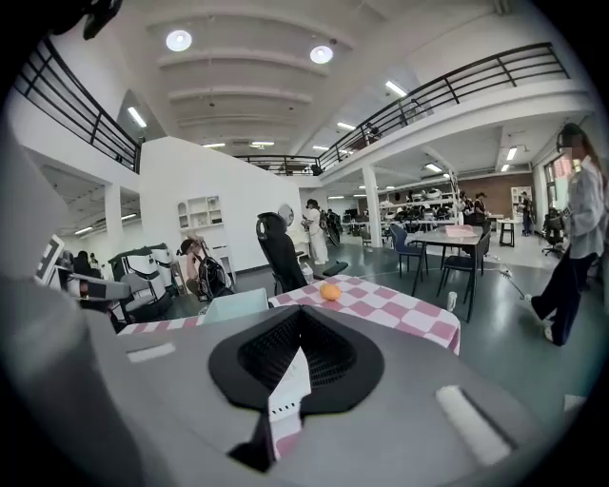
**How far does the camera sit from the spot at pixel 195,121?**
approximately 4.38 m

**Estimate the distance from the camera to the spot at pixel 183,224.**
approximately 2.59 m

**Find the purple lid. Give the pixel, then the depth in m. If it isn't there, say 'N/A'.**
N/A

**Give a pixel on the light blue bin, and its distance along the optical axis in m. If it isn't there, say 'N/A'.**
234,305, 0.40 m

